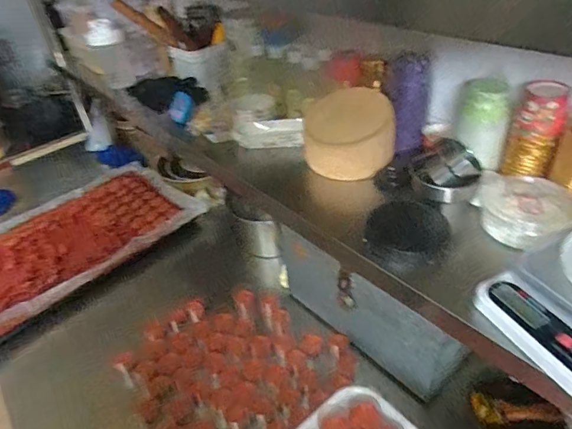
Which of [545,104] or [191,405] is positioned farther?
[191,405]

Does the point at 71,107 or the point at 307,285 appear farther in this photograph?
the point at 71,107

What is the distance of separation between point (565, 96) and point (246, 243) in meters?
0.706

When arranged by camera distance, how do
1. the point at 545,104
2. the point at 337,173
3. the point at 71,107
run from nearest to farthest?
the point at 545,104 → the point at 337,173 → the point at 71,107

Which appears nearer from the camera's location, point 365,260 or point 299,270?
point 365,260

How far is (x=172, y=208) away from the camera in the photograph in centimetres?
115.4

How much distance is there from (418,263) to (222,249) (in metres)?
0.706

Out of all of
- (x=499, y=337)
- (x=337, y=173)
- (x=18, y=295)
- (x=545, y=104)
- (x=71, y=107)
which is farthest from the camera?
(x=71, y=107)

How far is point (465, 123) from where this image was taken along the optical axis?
606 mm

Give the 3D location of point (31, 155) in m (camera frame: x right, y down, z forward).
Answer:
(-0.932, -0.218, 1.523)

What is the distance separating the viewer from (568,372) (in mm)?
387

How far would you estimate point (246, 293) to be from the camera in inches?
35.47

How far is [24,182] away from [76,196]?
43.2 centimetres

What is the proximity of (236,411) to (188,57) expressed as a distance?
801 millimetres

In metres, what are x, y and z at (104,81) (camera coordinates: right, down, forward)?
(-0.532, -0.390, 1.217)

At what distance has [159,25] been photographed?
3.440ft

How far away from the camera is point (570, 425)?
2.037 feet

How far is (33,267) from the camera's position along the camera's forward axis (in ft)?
3.457

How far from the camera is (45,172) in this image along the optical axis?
1516 mm

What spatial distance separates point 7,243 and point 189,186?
496 mm

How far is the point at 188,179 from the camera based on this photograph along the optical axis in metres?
1.194

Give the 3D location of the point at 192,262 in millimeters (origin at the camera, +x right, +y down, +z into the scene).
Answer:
(-258, 133, 1145)

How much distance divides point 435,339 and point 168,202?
0.824m
